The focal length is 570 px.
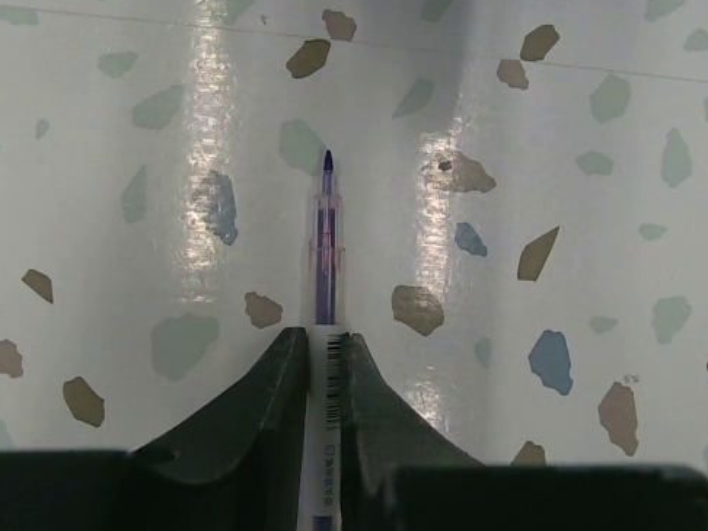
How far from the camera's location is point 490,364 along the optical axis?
160mm

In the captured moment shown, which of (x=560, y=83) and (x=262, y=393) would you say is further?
(x=560, y=83)

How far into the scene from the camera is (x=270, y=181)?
0.504ft

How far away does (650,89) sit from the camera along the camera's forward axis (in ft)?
0.548

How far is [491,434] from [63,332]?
4.66 inches

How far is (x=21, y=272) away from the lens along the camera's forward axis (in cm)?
14.6

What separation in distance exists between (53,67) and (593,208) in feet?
0.506

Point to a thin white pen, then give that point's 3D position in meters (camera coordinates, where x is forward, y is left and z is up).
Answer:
(324, 239), at (0.155, 0.008, 0.007)

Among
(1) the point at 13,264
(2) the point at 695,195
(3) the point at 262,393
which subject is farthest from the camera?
(2) the point at 695,195

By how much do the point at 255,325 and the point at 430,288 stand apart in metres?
0.049

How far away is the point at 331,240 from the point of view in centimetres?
15.5

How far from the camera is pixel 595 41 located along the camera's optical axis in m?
0.165

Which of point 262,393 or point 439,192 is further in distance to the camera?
point 439,192

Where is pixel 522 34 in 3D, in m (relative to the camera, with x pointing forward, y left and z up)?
(0.163, -0.049, 0.067)

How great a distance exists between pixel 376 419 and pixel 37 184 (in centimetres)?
11.3

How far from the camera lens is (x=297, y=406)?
121 mm

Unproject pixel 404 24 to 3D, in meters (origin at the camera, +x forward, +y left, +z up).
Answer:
(0.158, -0.014, 0.068)

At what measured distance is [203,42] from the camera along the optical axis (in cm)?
15.2
